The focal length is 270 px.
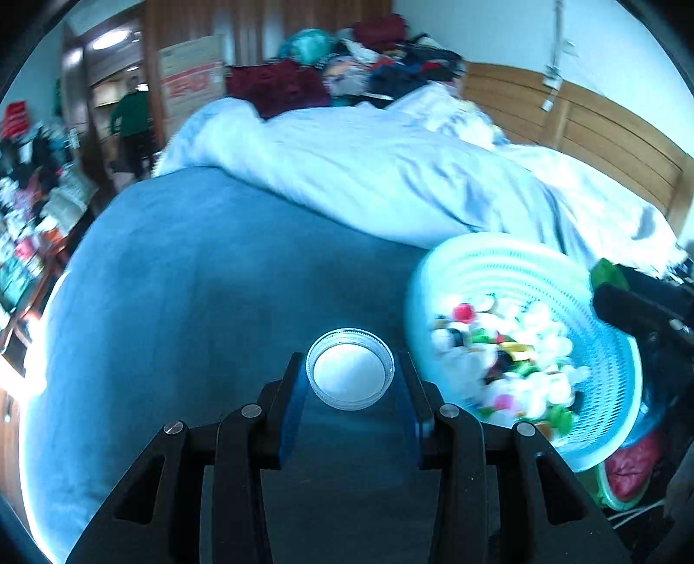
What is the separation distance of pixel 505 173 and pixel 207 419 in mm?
753

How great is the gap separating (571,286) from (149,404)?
650 mm

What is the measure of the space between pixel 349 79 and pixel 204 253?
57.39 inches

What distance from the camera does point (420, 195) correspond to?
0.550 meters

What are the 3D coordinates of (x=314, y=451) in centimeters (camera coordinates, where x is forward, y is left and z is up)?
(24.2, 3.5, -16.7)

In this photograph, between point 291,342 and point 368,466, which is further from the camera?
point 291,342

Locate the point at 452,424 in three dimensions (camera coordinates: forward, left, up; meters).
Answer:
(0.069, -0.032, -0.040)

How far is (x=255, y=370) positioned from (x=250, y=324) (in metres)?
0.079

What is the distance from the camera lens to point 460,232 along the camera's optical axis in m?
0.499

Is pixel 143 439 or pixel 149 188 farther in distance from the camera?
pixel 149 188

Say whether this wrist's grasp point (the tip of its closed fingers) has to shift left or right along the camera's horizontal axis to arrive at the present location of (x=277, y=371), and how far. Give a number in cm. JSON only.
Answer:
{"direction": "left", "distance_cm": 8.7}

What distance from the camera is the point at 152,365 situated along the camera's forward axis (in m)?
0.301

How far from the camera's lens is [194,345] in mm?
333

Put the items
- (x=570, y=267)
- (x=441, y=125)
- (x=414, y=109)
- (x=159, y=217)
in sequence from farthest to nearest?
(x=414, y=109) > (x=441, y=125) > (x=159, y=217) > (x=570, y=267)

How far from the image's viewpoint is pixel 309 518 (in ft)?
0.619

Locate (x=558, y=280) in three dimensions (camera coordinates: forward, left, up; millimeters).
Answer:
(337, -350, 21)

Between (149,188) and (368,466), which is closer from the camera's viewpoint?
(368,466)

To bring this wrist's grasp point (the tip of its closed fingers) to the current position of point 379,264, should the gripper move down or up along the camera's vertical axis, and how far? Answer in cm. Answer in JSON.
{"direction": "up", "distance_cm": 8.6}

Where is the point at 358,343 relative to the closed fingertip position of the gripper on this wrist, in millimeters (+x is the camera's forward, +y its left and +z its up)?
(-7, -5, 11)

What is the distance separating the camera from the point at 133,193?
0.769 metres

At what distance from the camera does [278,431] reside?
71 millimetres

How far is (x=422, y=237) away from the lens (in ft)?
1.708

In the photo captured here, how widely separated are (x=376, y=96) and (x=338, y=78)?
0.327 m

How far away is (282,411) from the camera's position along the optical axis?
0.079 meters

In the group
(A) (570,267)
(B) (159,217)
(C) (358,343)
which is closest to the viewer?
(C) (358,343)

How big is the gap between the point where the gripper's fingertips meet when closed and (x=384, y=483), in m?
0.188

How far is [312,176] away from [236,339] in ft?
1.413
